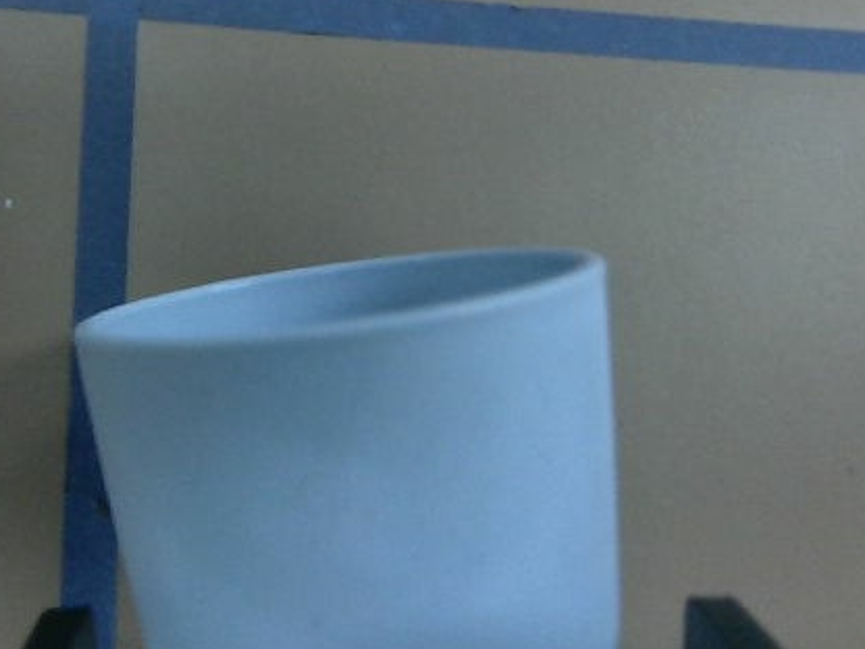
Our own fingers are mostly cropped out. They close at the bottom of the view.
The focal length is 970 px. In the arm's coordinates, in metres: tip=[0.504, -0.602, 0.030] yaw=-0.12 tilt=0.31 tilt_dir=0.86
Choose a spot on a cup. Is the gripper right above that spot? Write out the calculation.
Cup: at (360, 506)
Going straight down, the gripper lands at: (383, 625)
Gap right in the image ≈ -0.005 m
Gap up in the image ≈ 0.020 m
Image right, in the arm's axes = (cos(yaw), sin(yaw)) = (cos(-0.12), sin(-0.12)) = (0.993, -0.120)
Image up, in the arm's axes = (-sin(yaw), cos(yaw)) = (0.120, 0.993)
Move = gap right × image right + gap up × image up = -0.005 × (0.993, -0.120) + 0.020 × (0.120, 0.993) = (-0.003, 0.020) m
New position = tip + move = (0.504, -0.602) + (-0.003, 0.020) = (0.501, -0.582) m
Length of the move = √((-0.003)² + 0.020²) = 0.02022 m
Lined up (within 0.02 m)? 0.02022 ≥ 0.02, so no
